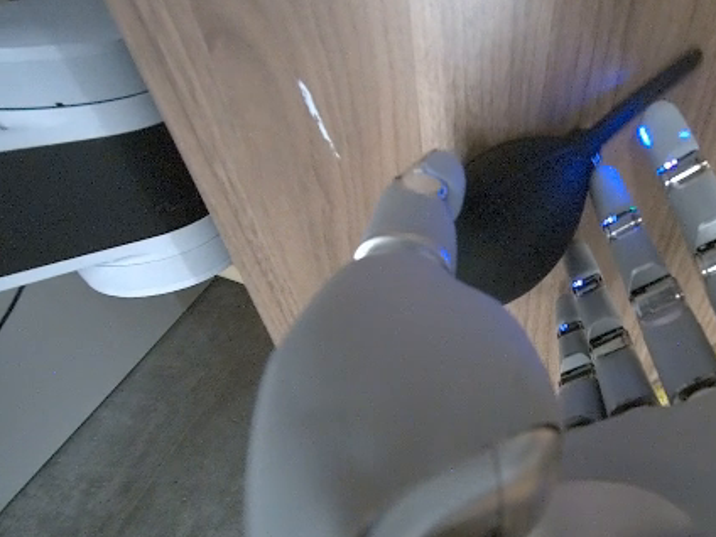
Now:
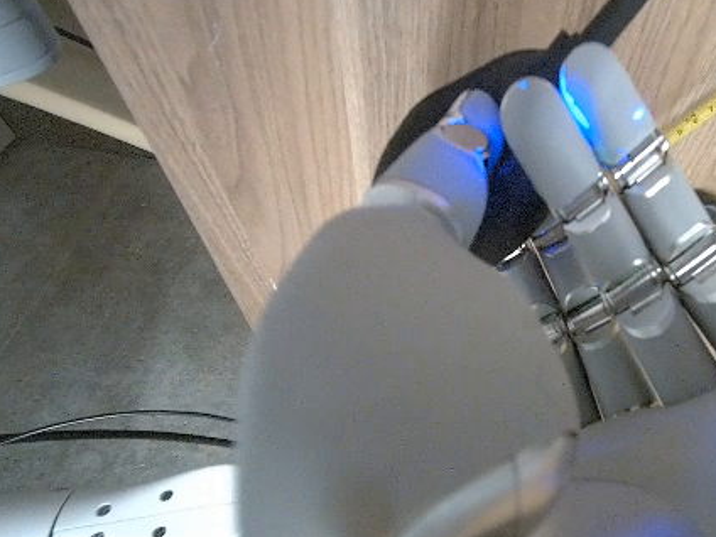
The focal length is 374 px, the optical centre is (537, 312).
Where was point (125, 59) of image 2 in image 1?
[276, 305]
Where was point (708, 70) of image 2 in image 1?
out of view
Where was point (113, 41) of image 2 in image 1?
[270, 295]
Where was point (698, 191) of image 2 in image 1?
out of view
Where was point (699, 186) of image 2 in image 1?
out of view
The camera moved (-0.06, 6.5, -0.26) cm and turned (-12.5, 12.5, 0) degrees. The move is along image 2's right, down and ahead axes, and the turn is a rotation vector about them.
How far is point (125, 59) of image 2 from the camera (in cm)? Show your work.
Same point in image 1: (276, 305)
Lens distortion: small, but non-square pixels can throw off triangulation
Estimated depth ≈ 18.3 cm
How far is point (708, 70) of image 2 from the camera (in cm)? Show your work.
Same point in image 1: out of view, so can't triangulate
Estimated depth ≈ 22.6 cm
